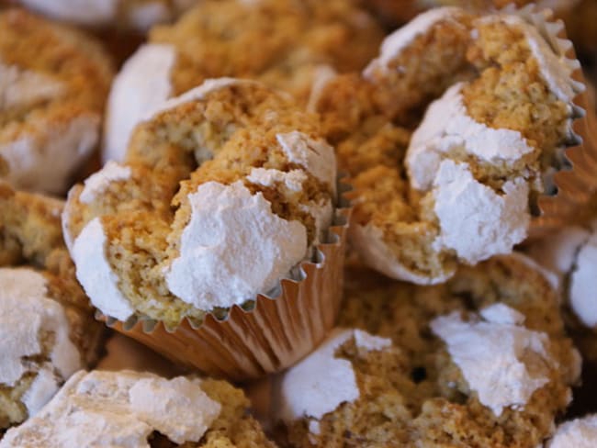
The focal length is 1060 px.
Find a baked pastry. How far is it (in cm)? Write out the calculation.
Pixel: (452, 140)
Edges: (377, 269), (526, 10)
Size in pixels = sqrt((526 - 377)^2 + (269 - 10)^2) = 299 px
Actual size: about 5.0 cm
Distance = focal length * actual size / size in pixels = 1060 * 5.0 / 299 = 17.7 cm
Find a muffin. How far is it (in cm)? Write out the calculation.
Pixel: (211, 216)
Edges: (76, 271), (332, 161)
Size in pixels = sqrt((332 - 76)^2 + (271 - 161)^2) = 279 px
Actual size: about 4.3 cm
Distance = focal length * actual size / size in pixels = 1060 * 4.3 / 279 = 16.3 cm
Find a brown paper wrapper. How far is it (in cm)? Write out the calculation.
Pixel: (258, 324)
Edges: (170, 359), (343, 280)
Size in pixels = sqrt((343 - 170)^2 + (359 - 280)^2) = 190 px
Actual size: about 3.1 cm
Distance = focal length * actual size / size in pixels = 1060 * 3.1 / 190 = 17.3 cm
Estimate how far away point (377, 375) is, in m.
0.180
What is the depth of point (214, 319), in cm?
16.5
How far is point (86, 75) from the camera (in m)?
0.218
